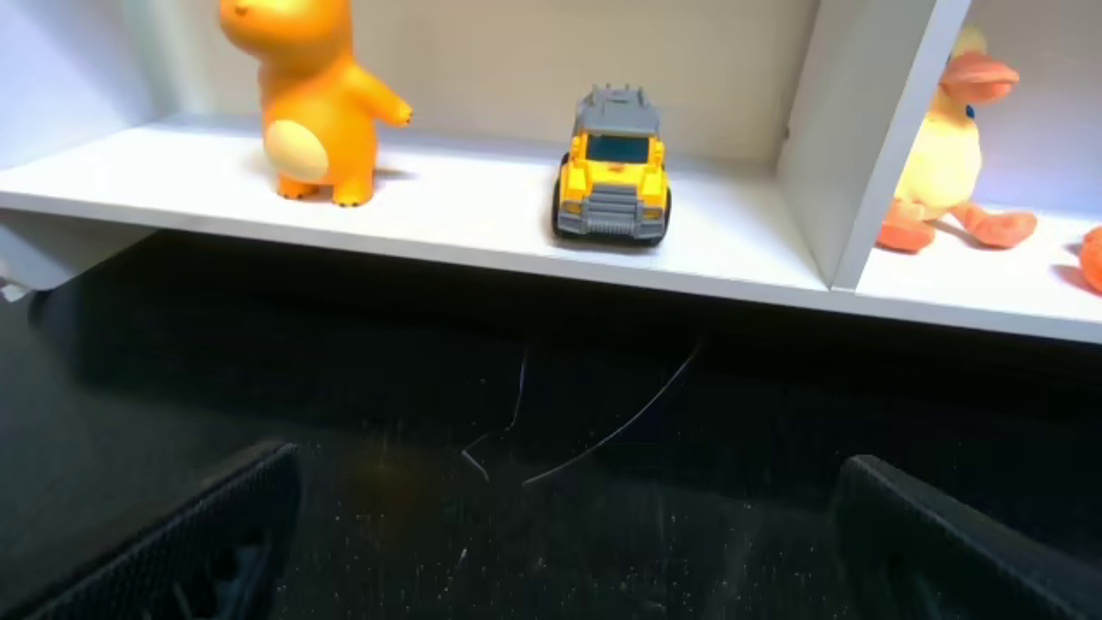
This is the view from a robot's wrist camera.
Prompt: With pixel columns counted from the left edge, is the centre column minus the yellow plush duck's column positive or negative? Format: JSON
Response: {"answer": "negative"}

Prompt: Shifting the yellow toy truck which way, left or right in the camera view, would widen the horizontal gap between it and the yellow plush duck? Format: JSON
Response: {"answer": "left"}

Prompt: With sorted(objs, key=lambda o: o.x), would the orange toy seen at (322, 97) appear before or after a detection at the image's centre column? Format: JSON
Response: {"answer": "before"}

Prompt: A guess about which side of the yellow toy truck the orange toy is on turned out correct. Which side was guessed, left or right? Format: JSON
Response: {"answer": "left"}

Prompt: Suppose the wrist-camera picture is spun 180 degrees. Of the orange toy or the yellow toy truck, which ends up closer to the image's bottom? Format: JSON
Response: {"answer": "the orange toy"}

